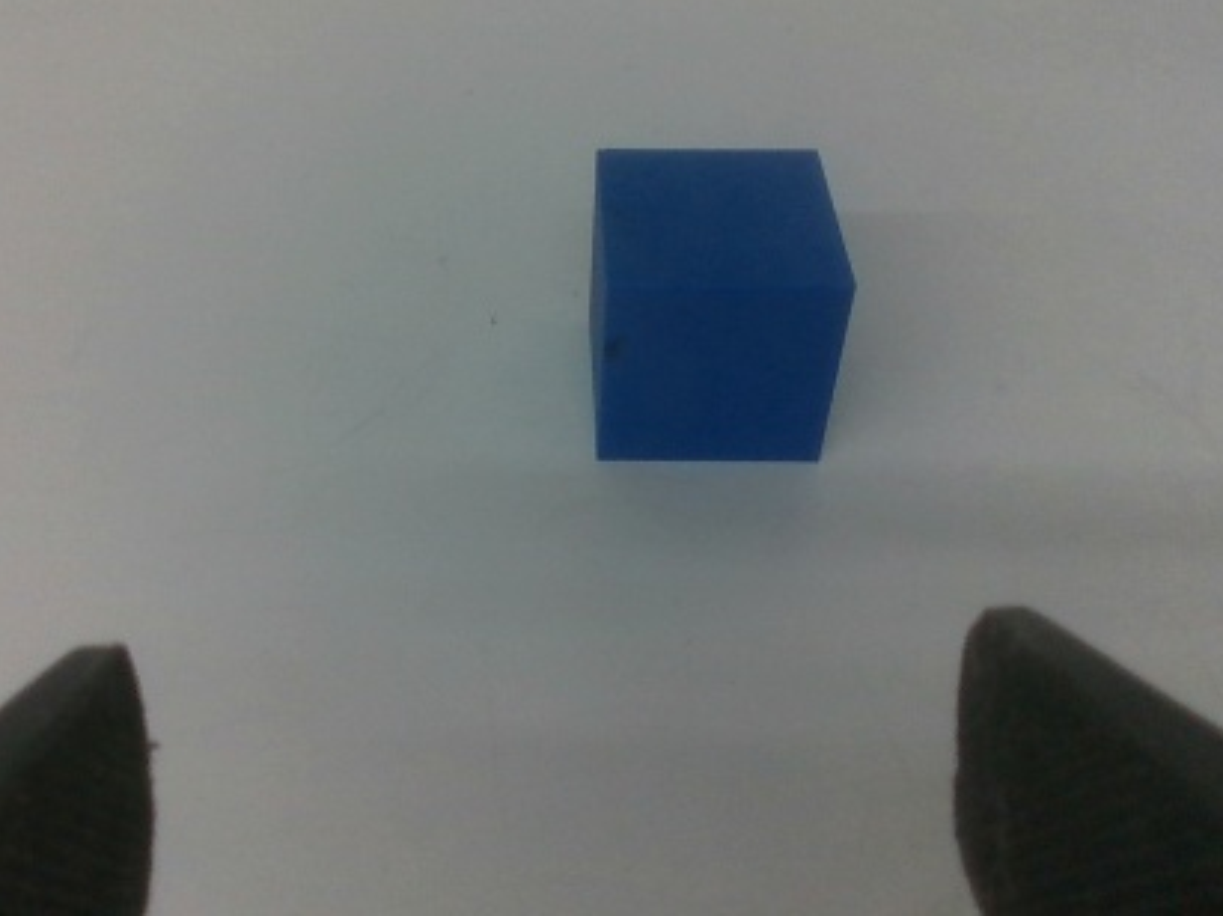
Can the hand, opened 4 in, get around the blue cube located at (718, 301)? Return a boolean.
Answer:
true
